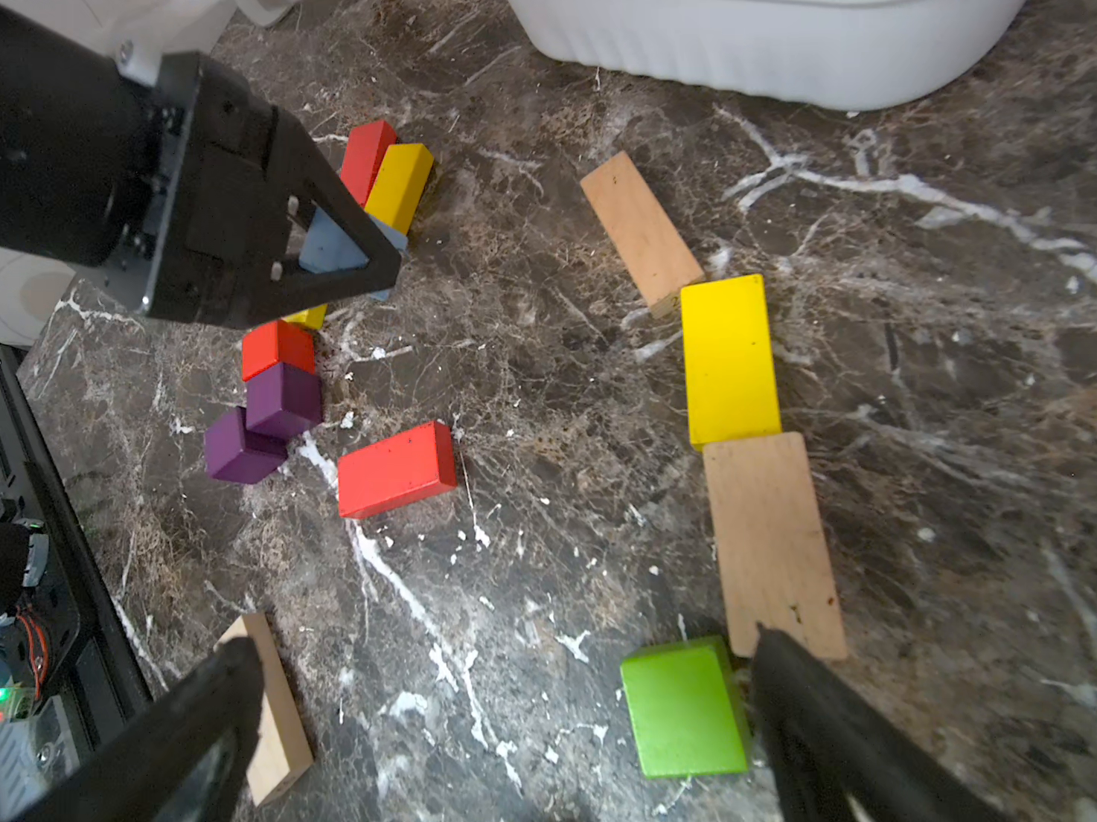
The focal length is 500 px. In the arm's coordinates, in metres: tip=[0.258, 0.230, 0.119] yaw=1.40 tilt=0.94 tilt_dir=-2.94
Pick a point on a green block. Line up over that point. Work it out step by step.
Green block: at (683, 705)
Going straight down, the gripper lands at: (638, 629)
Offset right in the image ~ 0.018 m
Offset up in the image ~ -0.017 m
Image right, in the arm's axes = (cos(yaw), sin(yaw)) = (cos(1.40), sin(1.40)) = (0.170, 0.985)
Image up, in the arm's axes = (-sin(yaw), cos(yaw)) = (-0.985, 0.170)
Move = offset right * image right + offset up * image up = 0.018 * (0.170, 0.985) + (-0.017) * (-0.985, 0.170) = (0.020, 0.015) m
Goal = tip + move = (0.258, 0.230) + (0.020, 0.015) = (0.278, 0.245) m
Length of the move = sqrt(0.020**2 + 0.015**2) = 0.025 m
Lined up before moving (within 0.02 m)? 0.025 >= 0.02, so no
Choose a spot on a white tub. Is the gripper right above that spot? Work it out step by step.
White tub: at (759, 41)
Going straight down, the gripper lands at: (638, 629)
Offset right in the image ~ 0.073 m
Offset up in the image ~ 0.193 m
Image right, in the arm's axes = (cos(yaw), sin(yaw)) = (cos(1.40), sin(1.40)) = (0.170, 0.985)
Image up, in the arm's axes = (-sin(yaw), cos(yaw)) = (-0.985, 0.170)
Move = offset right * image right + offset up * image up = 0.073 * (0.170, 0.985) + 0.193 * (-0.985, 0.170) = (-0.178, 0.105) m
Goal = tip + move = (0.258, 0.230) + (-0.178, 0.105) = (0.080, 0.335) m
Length of the move = sqrt((-0.178)**2 + 0.105**2) = 0.207 m
Lined up (within 0.02 m)? 0.207 >= 0.02, so no
